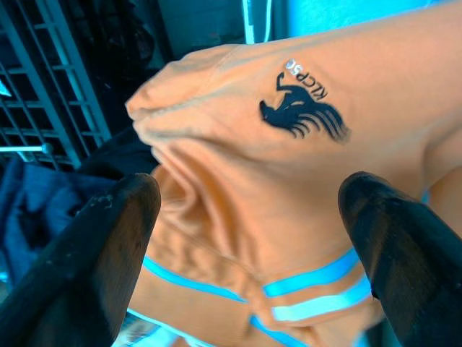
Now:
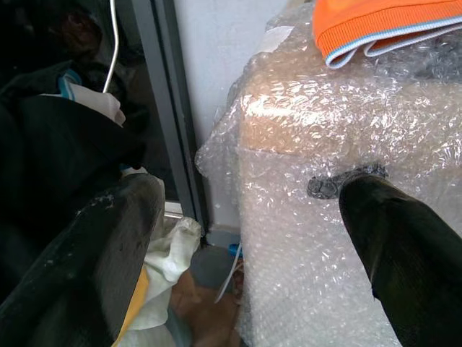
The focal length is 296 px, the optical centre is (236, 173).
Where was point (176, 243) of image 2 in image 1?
hidden
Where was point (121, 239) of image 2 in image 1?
on the gripper
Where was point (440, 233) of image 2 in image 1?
on the gripper
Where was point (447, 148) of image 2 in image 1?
out of view
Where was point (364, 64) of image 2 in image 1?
out of view
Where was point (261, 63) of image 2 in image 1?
out of view
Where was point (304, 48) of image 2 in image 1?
out of view
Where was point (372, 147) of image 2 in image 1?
out of view
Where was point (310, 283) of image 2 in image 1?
out of view
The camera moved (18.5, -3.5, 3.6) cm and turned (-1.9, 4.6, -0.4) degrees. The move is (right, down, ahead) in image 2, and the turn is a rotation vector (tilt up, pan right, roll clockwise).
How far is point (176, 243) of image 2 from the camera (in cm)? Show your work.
Match in image 1: hidden, so can't triangulate
Depth by eye ~ 32.6 cm
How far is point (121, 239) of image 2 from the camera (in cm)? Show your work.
Match in image 1: it moves with the camera, so can't triangulate
Depth by eye ~ 6.9 cm
